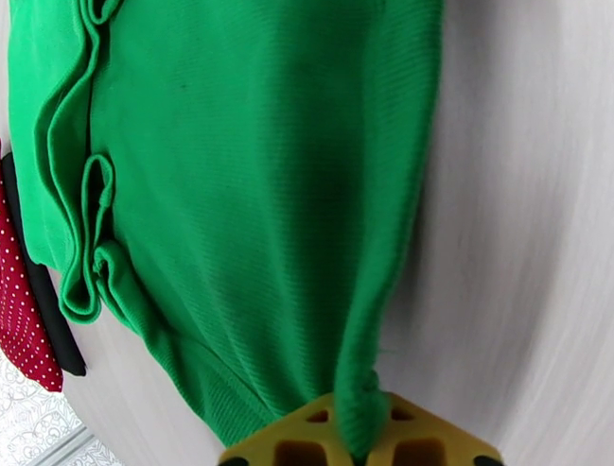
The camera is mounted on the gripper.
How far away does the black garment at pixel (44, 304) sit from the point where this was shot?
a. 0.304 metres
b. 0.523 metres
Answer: a. 0.304 metres
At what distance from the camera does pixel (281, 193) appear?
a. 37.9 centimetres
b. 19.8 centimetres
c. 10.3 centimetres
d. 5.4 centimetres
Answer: c. 10.3 centimetres
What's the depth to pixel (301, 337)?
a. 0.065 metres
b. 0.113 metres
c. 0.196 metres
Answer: b. 0.113 metres
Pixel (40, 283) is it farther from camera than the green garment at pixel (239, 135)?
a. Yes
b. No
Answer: a. Yes
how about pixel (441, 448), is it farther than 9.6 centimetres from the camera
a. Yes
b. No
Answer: b. No
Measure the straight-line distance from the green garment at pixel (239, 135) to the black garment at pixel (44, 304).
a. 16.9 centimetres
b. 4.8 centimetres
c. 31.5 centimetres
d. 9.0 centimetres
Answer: c. 31.5 centimetres
